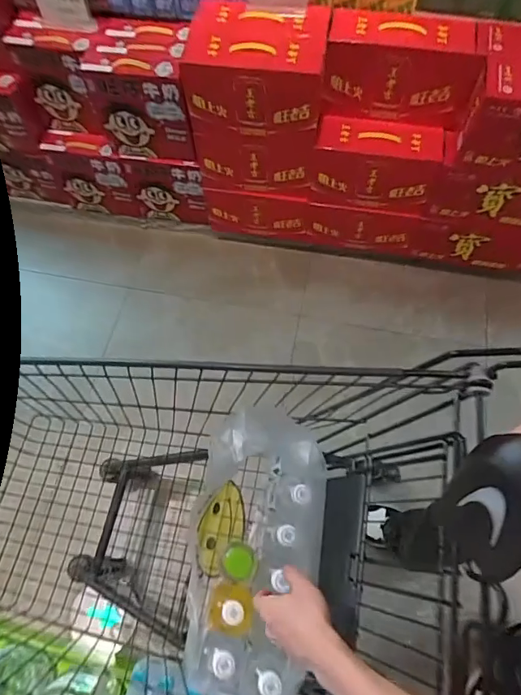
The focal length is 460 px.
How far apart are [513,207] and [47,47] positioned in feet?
4.22

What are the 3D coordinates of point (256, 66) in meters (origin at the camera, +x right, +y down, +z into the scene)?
(-0.008, -0.623, 1.013)

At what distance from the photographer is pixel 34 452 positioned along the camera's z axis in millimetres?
865

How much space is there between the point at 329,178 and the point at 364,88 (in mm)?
228

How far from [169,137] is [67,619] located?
1149mm

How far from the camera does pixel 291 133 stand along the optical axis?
3.815ft

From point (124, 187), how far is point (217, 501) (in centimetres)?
104.4

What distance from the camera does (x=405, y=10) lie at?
3.511 feet

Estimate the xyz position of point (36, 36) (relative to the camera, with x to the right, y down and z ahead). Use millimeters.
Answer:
(-563, -782, 1148)

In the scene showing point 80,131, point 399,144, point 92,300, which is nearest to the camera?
point 399,144

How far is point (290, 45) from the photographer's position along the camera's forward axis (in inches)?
40.98

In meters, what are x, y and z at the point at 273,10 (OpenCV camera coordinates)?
(0.029, -0.782, 1.057)

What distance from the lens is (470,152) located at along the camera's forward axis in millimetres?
1068

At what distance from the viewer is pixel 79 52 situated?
113.5 cm

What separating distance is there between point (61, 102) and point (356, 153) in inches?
32.97

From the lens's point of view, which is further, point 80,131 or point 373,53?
point 80,131

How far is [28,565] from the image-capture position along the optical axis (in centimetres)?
80.6

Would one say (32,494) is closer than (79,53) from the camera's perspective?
Yes

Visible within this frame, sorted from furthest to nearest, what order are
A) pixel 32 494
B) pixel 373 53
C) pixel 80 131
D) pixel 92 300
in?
1. pixel 92 300
2. pixel 80 131
3. pixel 373 53
4. pixel 32 494

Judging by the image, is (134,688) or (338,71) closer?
(134,688)

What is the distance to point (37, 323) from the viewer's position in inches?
60.31

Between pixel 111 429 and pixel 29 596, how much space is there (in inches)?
12.18

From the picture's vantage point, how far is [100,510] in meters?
0.86
